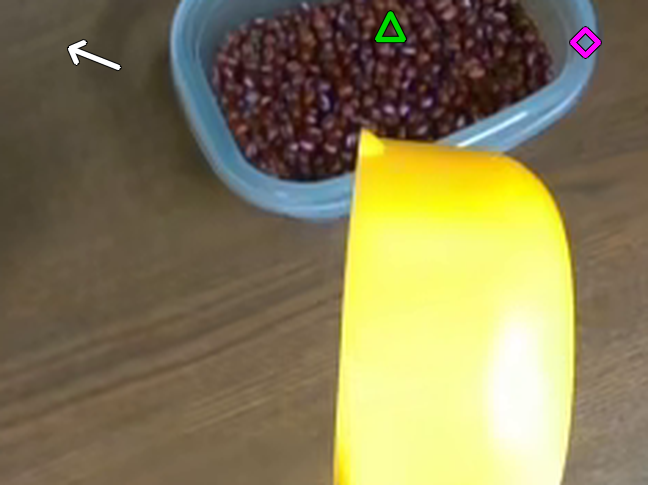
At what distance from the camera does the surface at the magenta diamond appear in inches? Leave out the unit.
13.5
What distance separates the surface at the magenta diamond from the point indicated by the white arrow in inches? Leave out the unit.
9.6
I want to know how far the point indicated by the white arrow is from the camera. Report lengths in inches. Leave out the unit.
17.3
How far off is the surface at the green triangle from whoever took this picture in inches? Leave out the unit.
15.2
